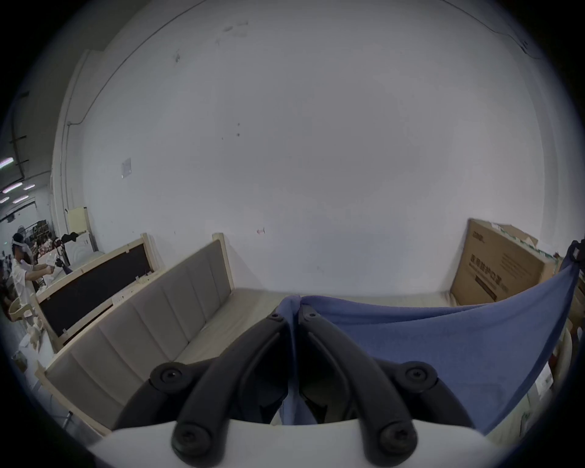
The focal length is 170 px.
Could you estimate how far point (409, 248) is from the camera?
2.650ft

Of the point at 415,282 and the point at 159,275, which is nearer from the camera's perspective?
the point at 159,275

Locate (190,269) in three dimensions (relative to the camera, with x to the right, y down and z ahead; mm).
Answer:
(-485, 164, 725)

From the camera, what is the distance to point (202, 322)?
75.6 centimetres

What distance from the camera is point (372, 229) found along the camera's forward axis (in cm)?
82.3

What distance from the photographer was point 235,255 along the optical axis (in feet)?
3.431

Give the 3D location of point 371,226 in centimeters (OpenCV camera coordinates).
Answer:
(40.0, -4.4, 81.9)

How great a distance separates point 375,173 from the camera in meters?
0.734

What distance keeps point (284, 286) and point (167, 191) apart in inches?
41.73

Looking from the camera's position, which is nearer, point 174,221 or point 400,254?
point 400,254

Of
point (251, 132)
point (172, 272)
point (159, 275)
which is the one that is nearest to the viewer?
point (159, 275)

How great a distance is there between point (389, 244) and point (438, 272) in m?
0.426

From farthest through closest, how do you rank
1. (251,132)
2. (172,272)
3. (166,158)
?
(166,158) → (251,132) → (172,272)

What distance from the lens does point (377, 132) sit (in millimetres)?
663

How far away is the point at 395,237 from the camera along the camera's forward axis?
807 millimetres

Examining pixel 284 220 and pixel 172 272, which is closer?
pixel 172 272

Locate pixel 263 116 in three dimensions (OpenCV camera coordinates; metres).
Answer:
(-0.151, -0.609, 0.749)

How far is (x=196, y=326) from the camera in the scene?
710mm

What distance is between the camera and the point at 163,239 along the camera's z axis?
3.780ft

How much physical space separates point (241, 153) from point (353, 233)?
0.727 meters

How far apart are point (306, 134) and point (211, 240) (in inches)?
32.89

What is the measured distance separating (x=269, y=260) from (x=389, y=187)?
2.509 feet

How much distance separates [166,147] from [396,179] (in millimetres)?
1457
